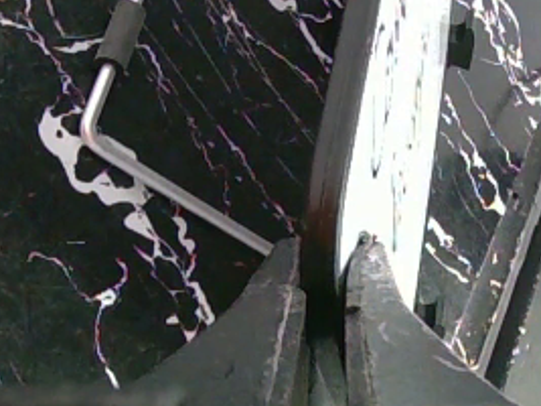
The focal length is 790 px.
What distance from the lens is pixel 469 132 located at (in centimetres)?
43.0

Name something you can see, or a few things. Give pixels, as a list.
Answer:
- bent metal wire [136, 11]

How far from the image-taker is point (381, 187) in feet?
0.521

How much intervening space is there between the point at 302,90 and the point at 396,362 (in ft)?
0.835

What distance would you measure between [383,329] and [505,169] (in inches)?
14.75

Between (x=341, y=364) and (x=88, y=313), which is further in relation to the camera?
(x=88, y=313)

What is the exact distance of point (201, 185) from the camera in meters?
0.285

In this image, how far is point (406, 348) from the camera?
0.312 feet

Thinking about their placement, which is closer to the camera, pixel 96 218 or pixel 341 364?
pixel 341 364

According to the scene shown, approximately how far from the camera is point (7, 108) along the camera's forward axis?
23.8 cm

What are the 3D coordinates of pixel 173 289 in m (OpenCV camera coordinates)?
(-0.032, 0.028, 0.267)

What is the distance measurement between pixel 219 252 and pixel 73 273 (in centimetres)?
5.9

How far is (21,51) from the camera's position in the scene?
24.5 centimetres

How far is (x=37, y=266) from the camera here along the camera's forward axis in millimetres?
235

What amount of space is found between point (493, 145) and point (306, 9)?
15.8cm

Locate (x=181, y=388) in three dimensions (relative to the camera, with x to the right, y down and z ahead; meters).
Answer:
(-0.009, 0.019, 0.083)

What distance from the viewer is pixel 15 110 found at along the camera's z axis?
0.788 ft
